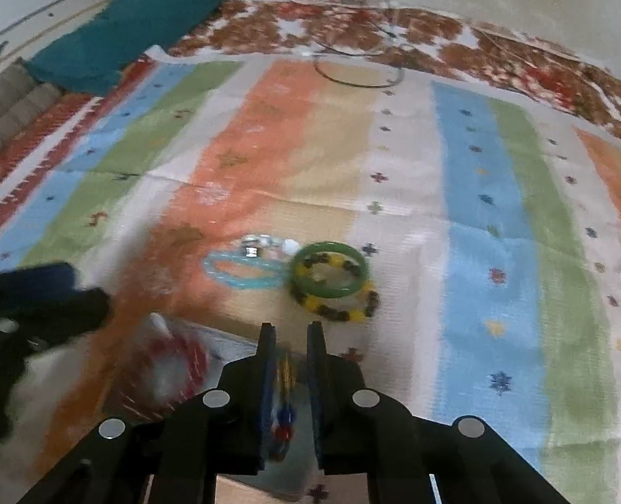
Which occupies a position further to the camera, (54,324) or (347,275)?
(347,275)

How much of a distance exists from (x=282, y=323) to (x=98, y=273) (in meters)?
0.207

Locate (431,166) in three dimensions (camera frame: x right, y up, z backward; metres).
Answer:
(0.161, 0.113, -0.418)

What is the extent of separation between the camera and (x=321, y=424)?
72mm

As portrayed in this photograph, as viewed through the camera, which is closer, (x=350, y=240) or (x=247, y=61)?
(x=350, y=240)

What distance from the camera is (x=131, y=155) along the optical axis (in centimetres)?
43.8

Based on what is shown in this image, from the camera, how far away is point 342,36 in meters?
0.690

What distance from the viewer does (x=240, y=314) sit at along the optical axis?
29.3 cm

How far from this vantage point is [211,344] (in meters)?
0.226

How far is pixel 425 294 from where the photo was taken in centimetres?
30.4

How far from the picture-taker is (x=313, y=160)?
16.65 inches

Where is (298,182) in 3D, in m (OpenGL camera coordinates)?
(-0.014, 0.083, -0.397)

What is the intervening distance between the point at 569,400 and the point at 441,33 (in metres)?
0.851

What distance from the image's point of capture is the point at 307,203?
0.376m

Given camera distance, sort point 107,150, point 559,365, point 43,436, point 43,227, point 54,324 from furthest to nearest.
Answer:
point 107,150, point 43,227, point 559,365, point 43,436, point 54,324

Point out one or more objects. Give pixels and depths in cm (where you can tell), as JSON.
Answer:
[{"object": "yellow-and-dark bead bracelet", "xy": [343, 315]}, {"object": "tray", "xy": [281, 485], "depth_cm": 15.5}, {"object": "red bracelet", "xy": [171, 372]}, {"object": "multicoloured bead bracelet", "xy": [283, 412]}, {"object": "green bangle", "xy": [331, 268]}, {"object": "light blue bead bracelet", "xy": [242, 270]}]

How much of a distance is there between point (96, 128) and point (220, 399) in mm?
621

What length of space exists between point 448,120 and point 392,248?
0.985 feet
